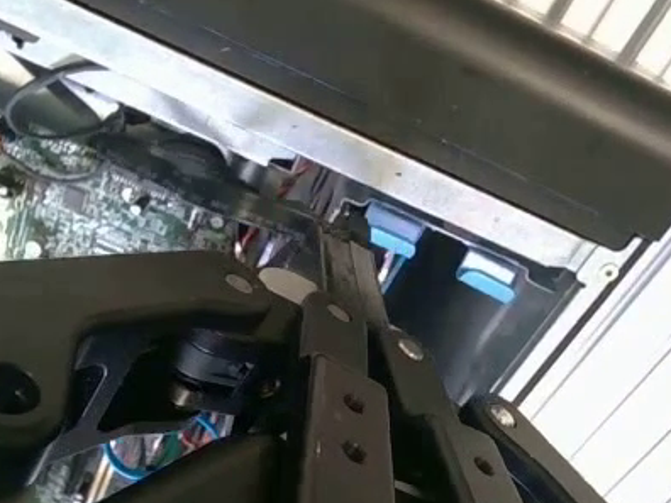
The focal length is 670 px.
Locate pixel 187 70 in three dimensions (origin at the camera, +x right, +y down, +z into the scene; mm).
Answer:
(-35, -43, 161)

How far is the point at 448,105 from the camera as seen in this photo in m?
0.16

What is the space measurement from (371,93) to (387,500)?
10.5 centimetres

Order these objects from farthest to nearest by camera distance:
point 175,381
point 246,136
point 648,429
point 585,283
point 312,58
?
point 648,429 > point 246,136 > point 585,283 > point 312,58 > point 175,381

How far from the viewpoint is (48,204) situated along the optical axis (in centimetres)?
34.7

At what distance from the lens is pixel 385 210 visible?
0.19 meters

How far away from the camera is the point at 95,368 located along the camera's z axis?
95mm

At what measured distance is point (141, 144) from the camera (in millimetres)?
318

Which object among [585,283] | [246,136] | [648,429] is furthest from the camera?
[648,429]

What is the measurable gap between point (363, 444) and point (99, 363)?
39mm

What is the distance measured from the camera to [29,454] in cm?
6.8

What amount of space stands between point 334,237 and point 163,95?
3.84 inches

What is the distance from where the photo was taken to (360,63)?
157 millimetres

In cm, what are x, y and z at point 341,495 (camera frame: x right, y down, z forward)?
(0.1, 2.8, 7.6)

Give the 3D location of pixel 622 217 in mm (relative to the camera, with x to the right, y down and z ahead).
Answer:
(71, -8, 170)

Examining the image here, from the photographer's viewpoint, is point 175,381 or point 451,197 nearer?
point 175,381

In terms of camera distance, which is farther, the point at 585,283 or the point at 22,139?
the point at 22,139

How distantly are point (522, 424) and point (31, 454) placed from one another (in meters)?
0.09

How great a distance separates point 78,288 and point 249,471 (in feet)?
0.11

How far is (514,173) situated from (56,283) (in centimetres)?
11.4

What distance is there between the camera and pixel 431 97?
0.16m

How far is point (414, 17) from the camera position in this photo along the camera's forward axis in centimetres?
15.4

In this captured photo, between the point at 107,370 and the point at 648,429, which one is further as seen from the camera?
the point at 648,429
